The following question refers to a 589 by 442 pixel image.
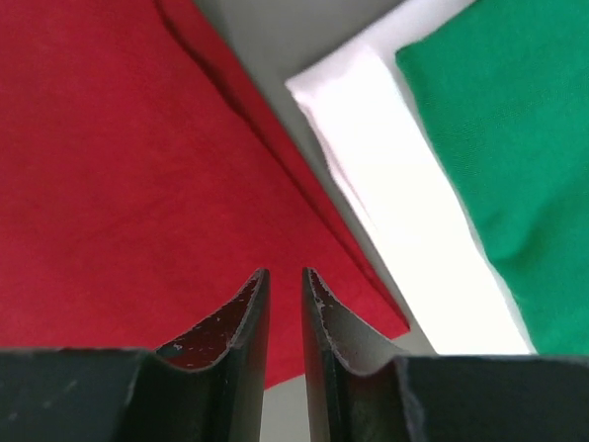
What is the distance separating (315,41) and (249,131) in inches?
1.65

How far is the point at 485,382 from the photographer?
0.03 metres

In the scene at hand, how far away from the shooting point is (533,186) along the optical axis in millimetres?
125

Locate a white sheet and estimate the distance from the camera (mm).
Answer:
(393, 180), 140 mm

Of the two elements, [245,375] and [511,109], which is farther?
[511,109]

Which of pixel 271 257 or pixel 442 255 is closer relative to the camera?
pixel 442 255

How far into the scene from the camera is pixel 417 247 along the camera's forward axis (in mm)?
153

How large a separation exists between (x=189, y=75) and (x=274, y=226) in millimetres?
71

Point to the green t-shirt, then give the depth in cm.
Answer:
(522, 131), 11.6 cm

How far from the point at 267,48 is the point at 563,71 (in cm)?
9.6

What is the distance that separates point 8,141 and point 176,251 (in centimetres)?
8.6

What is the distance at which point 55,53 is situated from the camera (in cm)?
15.1

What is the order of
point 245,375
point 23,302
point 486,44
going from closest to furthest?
point 245,375 → point 486,44 → point 23,302

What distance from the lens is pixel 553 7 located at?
0.10 metres

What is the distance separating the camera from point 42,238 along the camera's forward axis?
0.19 m

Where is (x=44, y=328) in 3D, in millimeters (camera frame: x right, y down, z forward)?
(-138, 59, 211)

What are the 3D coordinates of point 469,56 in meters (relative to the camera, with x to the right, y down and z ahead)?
(0.049, -0.046, 0.107)

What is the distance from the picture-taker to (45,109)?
0.527 feet

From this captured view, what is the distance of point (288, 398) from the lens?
0.22 m
